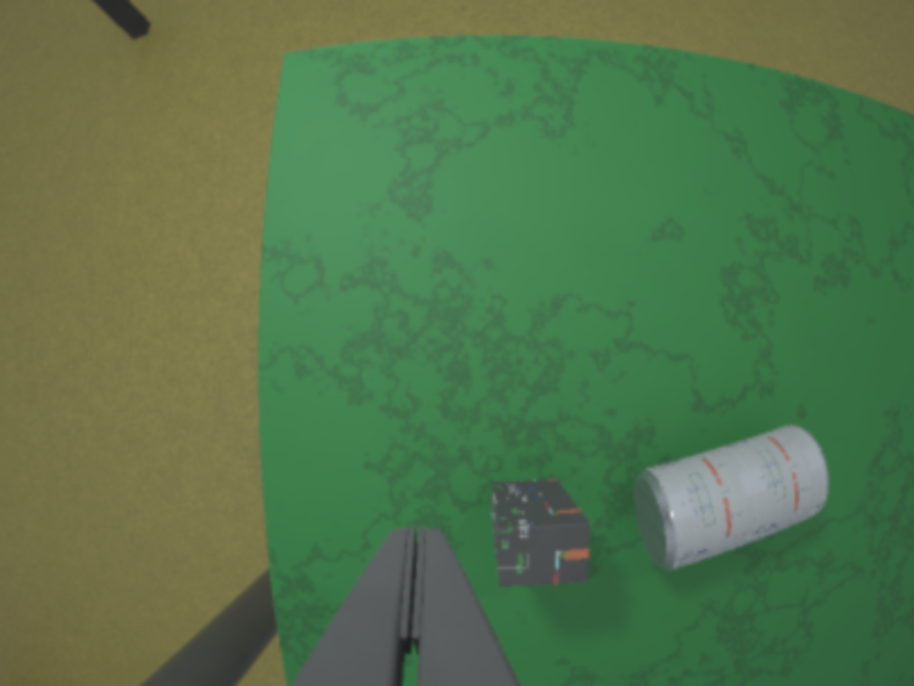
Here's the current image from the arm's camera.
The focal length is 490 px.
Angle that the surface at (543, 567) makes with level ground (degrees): 0
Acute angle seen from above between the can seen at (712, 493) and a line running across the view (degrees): 12
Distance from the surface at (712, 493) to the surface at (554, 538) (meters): 0.11
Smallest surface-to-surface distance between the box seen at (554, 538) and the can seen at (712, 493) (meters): 0.05
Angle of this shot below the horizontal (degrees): 86
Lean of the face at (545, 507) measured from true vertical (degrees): 0
